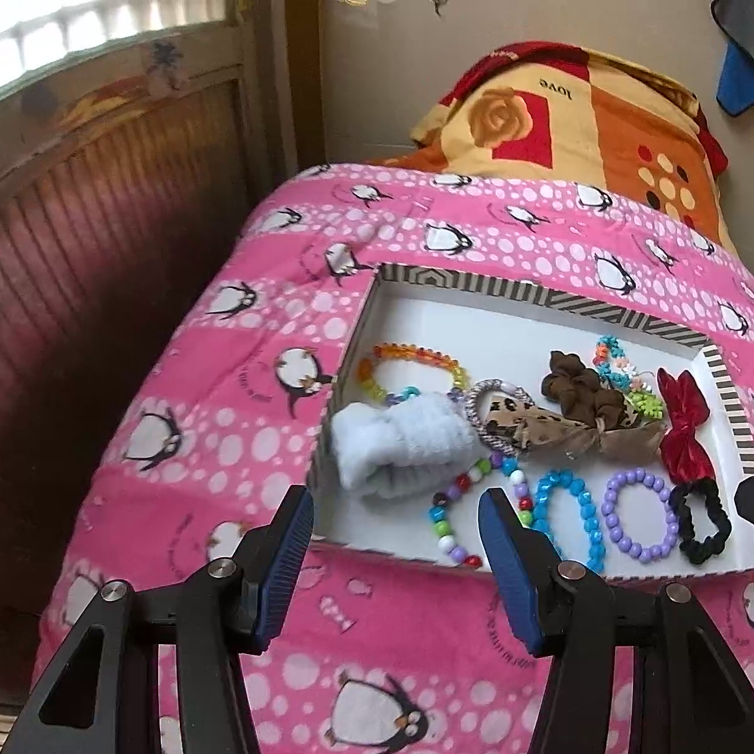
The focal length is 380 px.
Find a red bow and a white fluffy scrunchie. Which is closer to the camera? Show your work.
Red bow: at (686, 460), depth: about 22.3 cm
White fluffy scrunchie: at (411, 446), depth: about 19.2 cm
Comparison: 19.2 < 22.3
Closer to the camera: white fluffy scrunchie
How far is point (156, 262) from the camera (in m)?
0.391
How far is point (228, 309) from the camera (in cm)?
30.1
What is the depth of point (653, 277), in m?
0.360
